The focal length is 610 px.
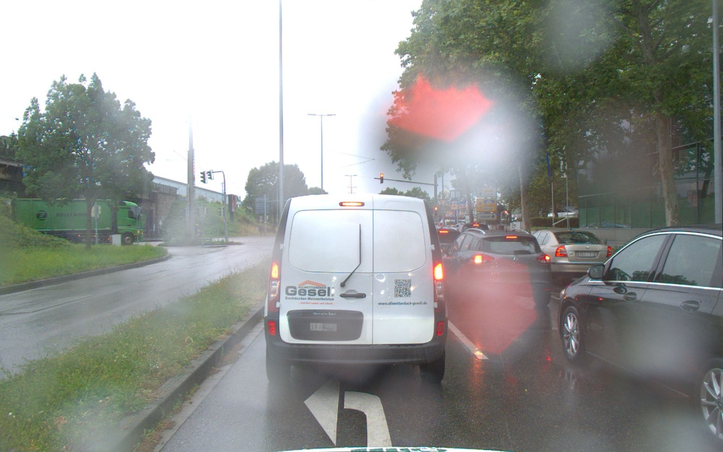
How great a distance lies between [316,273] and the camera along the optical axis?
546cm

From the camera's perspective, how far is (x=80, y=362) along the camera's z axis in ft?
18.1

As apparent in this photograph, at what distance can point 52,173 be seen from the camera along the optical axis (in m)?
33.2

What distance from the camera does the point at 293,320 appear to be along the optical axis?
17.8 feet

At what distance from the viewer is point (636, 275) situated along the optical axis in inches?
238

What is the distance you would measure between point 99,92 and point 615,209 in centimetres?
3390

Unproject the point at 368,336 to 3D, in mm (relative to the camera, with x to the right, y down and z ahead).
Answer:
(14, 969, 5432)

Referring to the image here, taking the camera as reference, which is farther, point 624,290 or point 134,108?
point 134,108

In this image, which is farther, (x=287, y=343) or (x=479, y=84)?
(x=479, y=84)

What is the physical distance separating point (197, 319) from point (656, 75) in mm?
14236

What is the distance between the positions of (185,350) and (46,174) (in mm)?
28876

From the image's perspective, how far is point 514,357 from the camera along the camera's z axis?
1124 centimetres

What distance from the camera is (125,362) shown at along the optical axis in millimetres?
5558

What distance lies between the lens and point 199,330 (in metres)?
7.53

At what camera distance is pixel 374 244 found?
215 inches

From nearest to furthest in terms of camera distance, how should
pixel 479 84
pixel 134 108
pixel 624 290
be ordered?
pixel 624 290 → pixel 479 84 → pixel 134 108

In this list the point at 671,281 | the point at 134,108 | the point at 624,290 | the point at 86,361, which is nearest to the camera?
the point at 671,281

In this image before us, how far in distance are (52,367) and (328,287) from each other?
3.11 m

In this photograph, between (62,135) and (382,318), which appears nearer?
(382,318)

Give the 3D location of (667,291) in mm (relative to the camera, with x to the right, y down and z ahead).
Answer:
(2528, 554, 5118)

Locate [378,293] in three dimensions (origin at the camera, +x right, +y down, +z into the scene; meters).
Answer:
(0.10, 0.61, 5.45)

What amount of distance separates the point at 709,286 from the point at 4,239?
3106 cm

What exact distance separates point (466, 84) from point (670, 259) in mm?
13398
